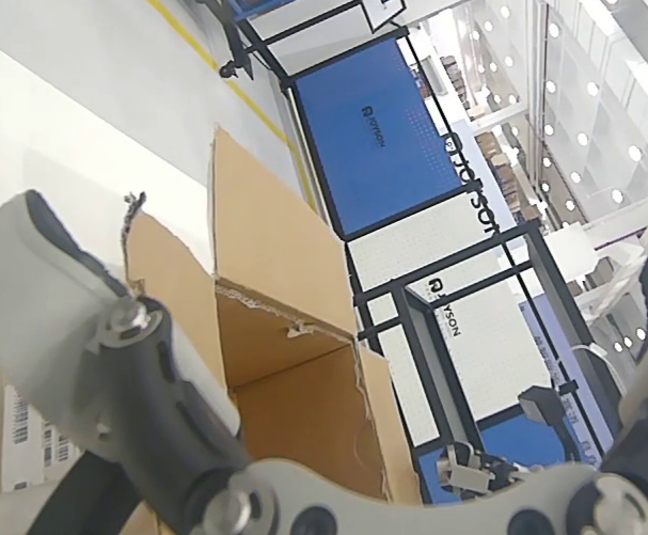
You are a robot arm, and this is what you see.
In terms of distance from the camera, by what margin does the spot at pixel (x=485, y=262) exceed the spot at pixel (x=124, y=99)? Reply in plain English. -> Depth difference is 1.32 metres.
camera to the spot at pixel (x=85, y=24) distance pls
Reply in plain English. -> I'd say 1.90 metres.
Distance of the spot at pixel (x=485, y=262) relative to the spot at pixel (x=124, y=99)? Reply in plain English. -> I get 2.30 metres.
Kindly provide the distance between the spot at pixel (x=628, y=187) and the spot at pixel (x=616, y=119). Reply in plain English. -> Roughly 1.15 metres.
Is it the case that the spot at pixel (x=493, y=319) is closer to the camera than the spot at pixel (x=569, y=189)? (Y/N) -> Y.
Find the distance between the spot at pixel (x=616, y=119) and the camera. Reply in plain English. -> Looks like 7.15 metres.
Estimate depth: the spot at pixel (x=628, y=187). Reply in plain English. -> Close to 7.48 metres.
